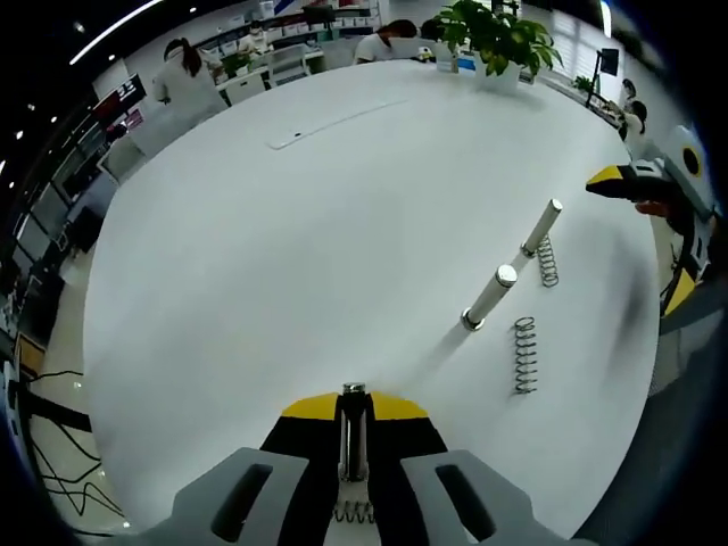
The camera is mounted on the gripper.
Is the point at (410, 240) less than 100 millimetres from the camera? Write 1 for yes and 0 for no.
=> 0
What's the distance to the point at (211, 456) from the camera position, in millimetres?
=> 117
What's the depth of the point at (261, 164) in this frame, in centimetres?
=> 29.6
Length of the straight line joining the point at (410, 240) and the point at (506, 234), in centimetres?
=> 9.4
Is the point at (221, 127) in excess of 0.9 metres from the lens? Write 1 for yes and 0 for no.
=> 0
